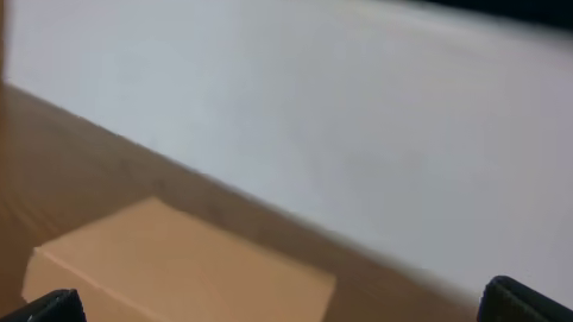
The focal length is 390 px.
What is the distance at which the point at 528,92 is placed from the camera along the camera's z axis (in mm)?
526

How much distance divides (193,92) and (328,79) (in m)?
0.266

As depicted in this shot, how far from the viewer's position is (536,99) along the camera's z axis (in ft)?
1.718

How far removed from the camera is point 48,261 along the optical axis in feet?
0.833

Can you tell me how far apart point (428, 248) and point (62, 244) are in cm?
51.8

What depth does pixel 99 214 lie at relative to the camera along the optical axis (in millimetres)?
505

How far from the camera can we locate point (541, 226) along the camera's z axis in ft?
1.787

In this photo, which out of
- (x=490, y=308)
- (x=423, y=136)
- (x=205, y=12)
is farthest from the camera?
(x=205, y=12)

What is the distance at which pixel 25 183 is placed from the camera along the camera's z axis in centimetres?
52.0

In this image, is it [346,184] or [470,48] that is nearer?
[470,48]

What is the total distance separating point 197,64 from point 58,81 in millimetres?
397

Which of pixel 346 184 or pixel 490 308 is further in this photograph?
pixel 346 184

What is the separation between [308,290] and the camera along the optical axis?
1.018 feet

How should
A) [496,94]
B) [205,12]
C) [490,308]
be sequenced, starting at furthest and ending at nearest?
[205,12]
[496,94]
[490,308]

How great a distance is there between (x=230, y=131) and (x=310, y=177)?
17.5 cm

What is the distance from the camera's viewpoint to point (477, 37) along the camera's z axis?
538mm

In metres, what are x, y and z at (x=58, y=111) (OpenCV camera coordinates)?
(-0.510, -0.112, 0.838)

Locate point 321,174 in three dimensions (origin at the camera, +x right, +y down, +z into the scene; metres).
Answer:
(0.058, 0.023, 0.656)

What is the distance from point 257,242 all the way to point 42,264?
331 millimetres

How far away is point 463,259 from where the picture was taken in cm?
59.1

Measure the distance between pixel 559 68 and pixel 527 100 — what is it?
50mm

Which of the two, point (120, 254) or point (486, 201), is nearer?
point (120, 254)

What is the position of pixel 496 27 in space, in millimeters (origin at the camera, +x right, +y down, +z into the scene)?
(279, -177, 533)
